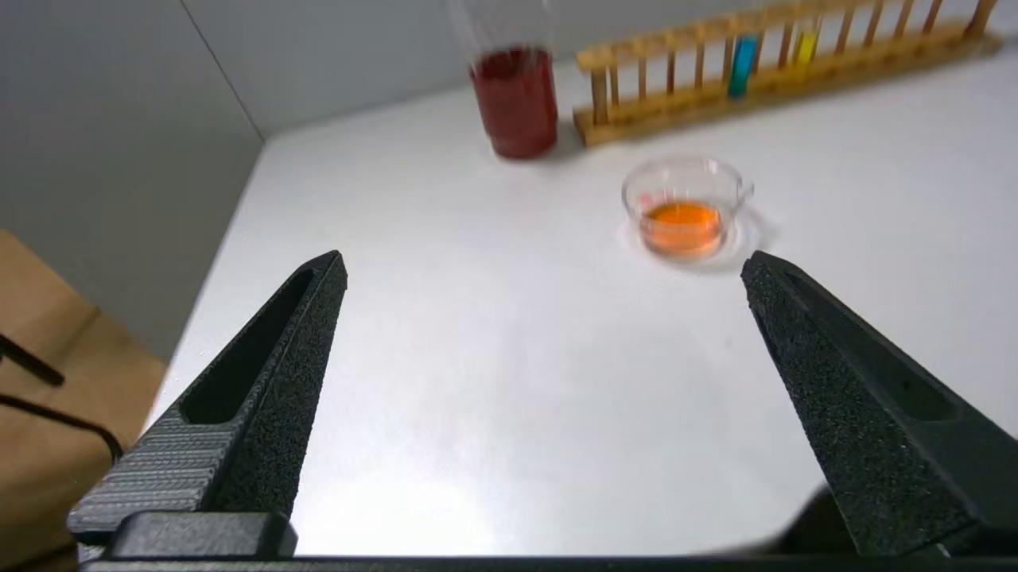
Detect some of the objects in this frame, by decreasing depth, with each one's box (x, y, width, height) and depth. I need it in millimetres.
- glass of red liquid: [450, 0, 108, 159], 516 mm
- wooden test tube rack: [574, 0, 427, 146], 511 mm
- yellow test tube: [793, 17, 28, 48], 493 mm
- blue test tube: [729, 36, 28, 62], 473 mm
- small glass beaker: [623, 157, 130, 103], 422 mm

